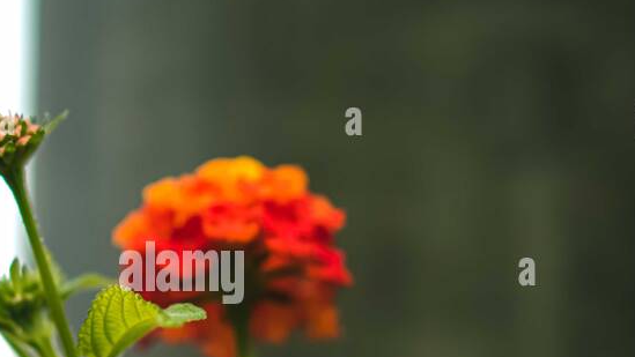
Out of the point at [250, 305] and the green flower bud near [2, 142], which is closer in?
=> The green flower bud near [2, 142]
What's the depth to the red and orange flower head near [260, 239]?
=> 0.259 meters
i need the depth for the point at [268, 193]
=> 0.260 meters
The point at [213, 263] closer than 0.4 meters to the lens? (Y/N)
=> Y
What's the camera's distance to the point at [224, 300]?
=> 0.265 meters
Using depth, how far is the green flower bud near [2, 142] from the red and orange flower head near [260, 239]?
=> 0.045 meters
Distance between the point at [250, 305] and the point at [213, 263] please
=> 0.011 meters
